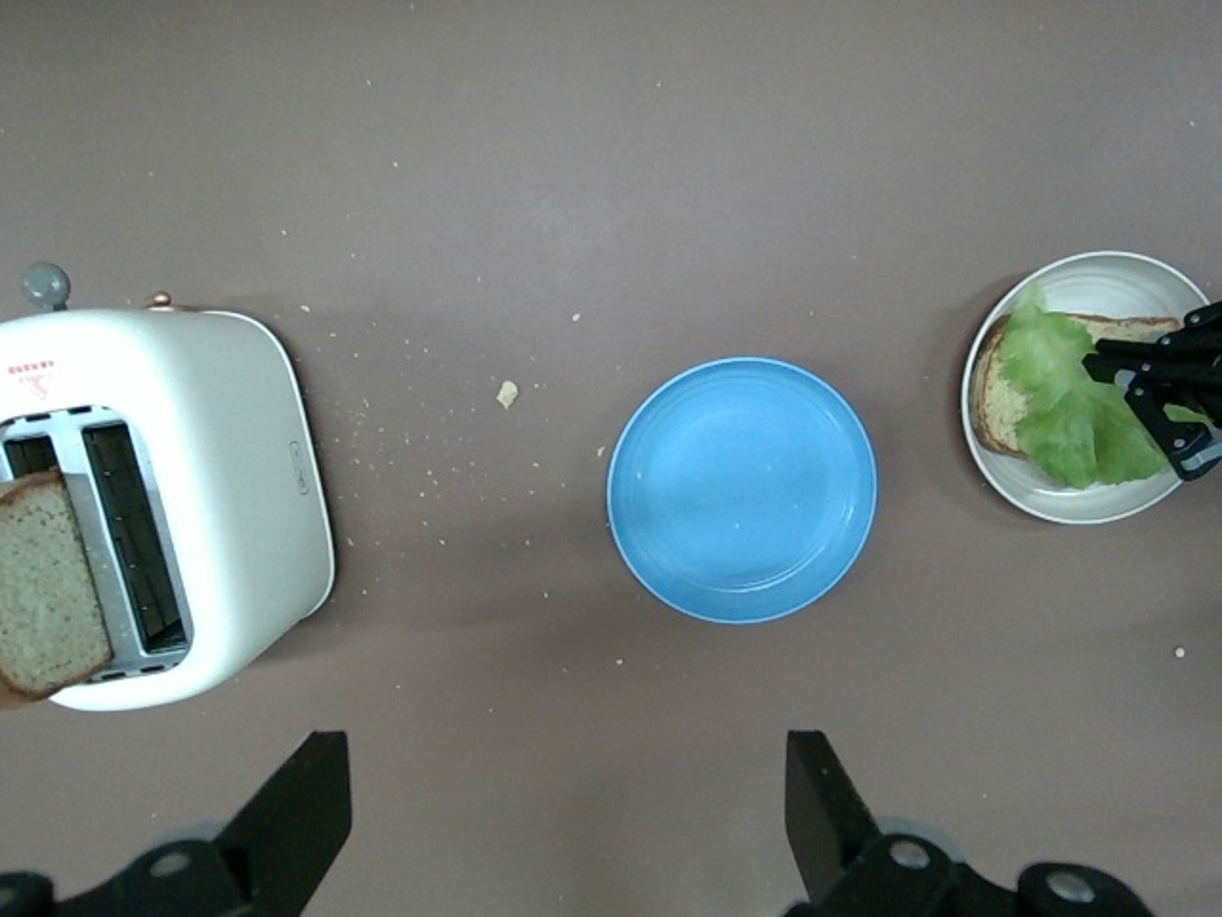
For a person standing where the camera is and facing the same way, which hand, left or right, is nearer to the white toaster?
left
After a left-right mirror of this image, would the white toaster sit in the left or right half?
right
